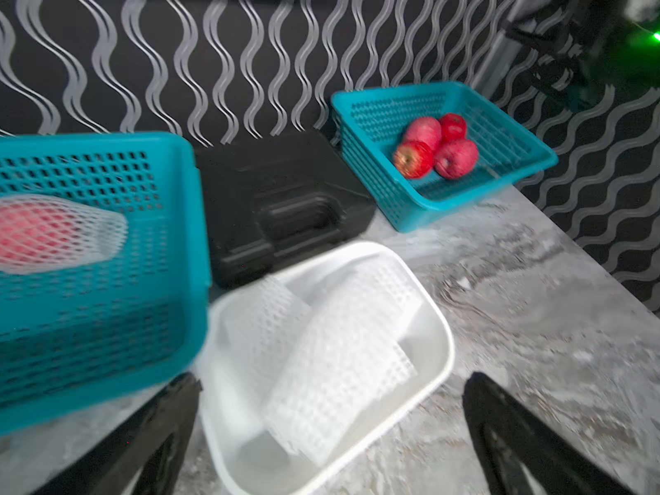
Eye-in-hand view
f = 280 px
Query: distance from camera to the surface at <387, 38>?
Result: About 44.9 cm
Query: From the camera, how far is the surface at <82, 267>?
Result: About 32.3 cm
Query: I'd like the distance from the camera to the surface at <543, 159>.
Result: About 49.1 cm
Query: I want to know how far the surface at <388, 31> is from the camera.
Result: About 44.3 cm
